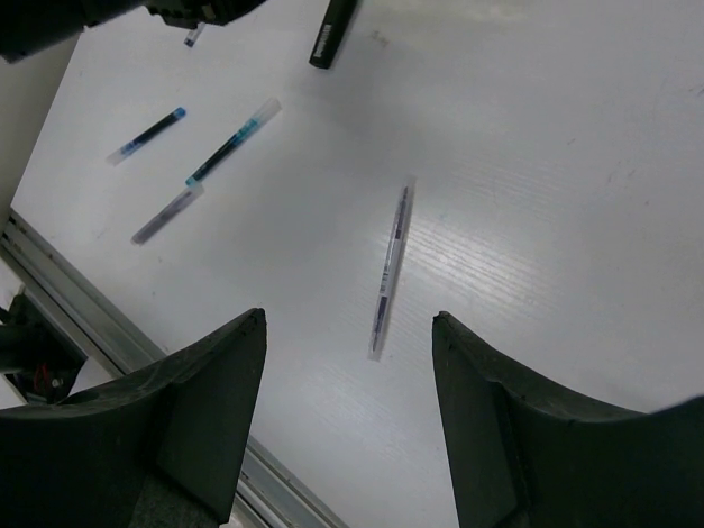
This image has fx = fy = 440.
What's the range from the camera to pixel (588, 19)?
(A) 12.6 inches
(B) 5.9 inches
(A) 12.6 inches
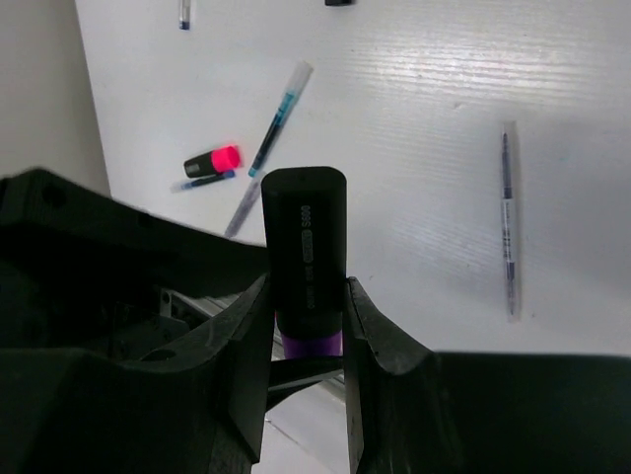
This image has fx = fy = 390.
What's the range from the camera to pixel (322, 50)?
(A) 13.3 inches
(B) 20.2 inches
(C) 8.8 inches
(A) 13.3 inches
